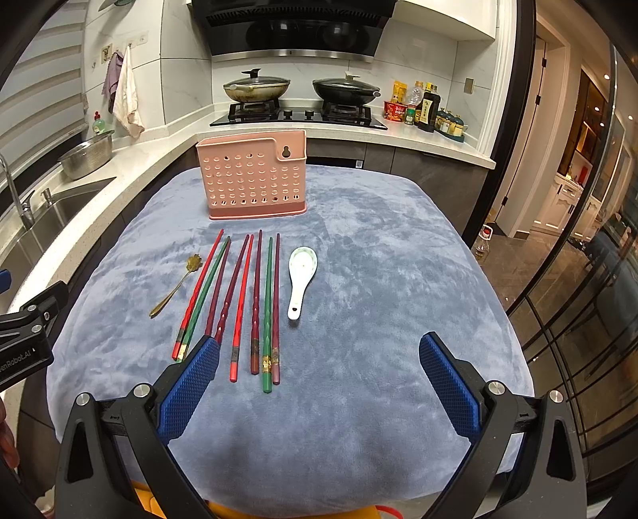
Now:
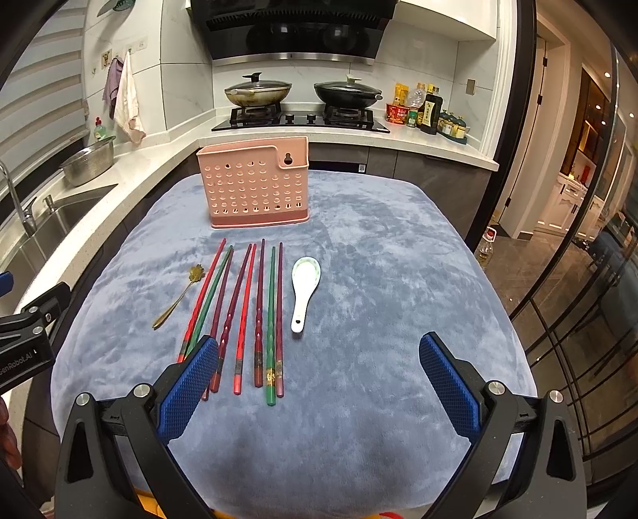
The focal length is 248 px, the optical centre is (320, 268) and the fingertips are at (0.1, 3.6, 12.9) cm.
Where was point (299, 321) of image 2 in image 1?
[296, 309]
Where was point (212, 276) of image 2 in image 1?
[210, 265]
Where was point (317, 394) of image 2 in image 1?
[313, 381]
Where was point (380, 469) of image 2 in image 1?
[377, 457]
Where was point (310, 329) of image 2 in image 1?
[307, 318]
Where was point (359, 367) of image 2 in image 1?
[356, 355]
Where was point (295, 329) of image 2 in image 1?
[292, 316]
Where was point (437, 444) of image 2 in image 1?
[434, 433]
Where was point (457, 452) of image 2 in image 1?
[454, 442]
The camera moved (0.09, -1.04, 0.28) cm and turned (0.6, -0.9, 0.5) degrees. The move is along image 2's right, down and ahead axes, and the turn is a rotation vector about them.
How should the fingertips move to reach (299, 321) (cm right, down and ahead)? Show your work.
In image 1: (296, 309)
Lens distortion: small
With the camera's turn undone = (296, 309) rotated by (-0.6, 0.9, -0.5) degrees = (300, 312)
Parallax in y = 312 - 321 = -9 px, too small to triangulate
Depth ≈ 27.3 cm
Right of the camera = (x - centre x) × depth / focal length = (299 - 320) × 27.3 / 248 = -2.3 cm
Down from the camera = (y - centre y) × depth / focal length = (321 - 268) × 27.3 / 248 = 5.8 cm
From the fingertips = (right, down, depth) - fingertips = (-2.3, 5.8, 27.3) - (0.1, 3.6, 12.9) = (-2.4, 2.2, 14.4) cm
Would closing now pinch that exact spot? no
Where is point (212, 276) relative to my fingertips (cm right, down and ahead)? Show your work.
In image 1: (210, 265)
Lens distortion: small
With the camera's turn undone = (210, 265) rotated by (-0.6, 0.9, -0.5) degrees = (215, 269)
Parallax in y = 269 - 276 = -7 px, too small to triangulate
Depth ≈ 33.7 cm
Right of the camera ≈ -15.7 cm
Down from the camera ≈ 1.1 cm
From the fingertips = (right, down, depth) - fingertips = (-15.7, 1.1, 33.7) - (0.1, 3.6, 12.9) = (-15.8, -2.5, 20.8) cm
Would closing now pinch that exact spot? no
